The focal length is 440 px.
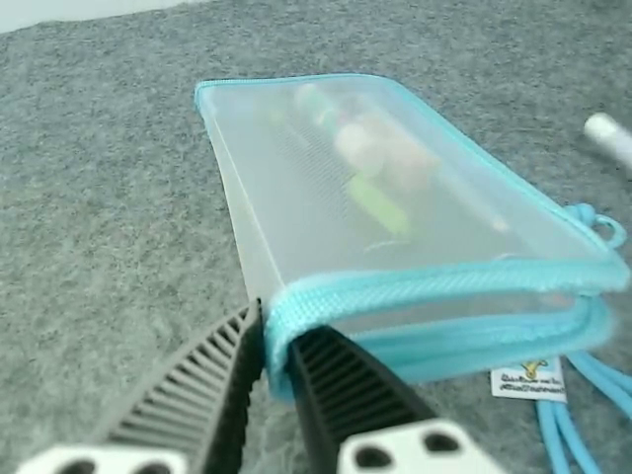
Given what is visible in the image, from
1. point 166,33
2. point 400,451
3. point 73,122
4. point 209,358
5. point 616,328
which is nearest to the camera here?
point 400,451

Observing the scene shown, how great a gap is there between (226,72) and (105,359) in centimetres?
21.8

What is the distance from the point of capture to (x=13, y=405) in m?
0.186

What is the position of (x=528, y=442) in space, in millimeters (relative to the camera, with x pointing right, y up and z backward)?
(82, -78, -171)

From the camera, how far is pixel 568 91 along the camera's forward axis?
0.979 ft

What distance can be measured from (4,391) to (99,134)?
164 millimetres

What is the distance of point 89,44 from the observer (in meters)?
0.350

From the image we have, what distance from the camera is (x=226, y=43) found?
13.69 inches

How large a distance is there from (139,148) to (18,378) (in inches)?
5.76

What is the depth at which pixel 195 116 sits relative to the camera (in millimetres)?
297

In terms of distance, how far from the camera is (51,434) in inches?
7.06

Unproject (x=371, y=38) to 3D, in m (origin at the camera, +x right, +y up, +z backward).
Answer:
(0.044, 0.157, -0.350)

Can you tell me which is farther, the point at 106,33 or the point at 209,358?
the point at 106,33

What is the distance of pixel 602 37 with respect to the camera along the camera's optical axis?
33.8 cm

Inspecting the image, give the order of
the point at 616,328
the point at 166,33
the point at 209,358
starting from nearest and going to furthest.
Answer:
the point at 209,358, the point at 616,328, the point at 166,33

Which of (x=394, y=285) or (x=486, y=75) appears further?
(x=486, y=75)

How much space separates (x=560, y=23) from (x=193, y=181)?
0.312 metres

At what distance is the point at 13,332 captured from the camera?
0.677 feet

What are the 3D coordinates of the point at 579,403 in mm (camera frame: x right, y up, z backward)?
(106, -66, -179)

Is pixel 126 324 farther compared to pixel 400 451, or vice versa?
pixel 126 324

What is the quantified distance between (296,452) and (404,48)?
0.291 m

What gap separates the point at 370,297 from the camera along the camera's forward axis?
117 millimetres
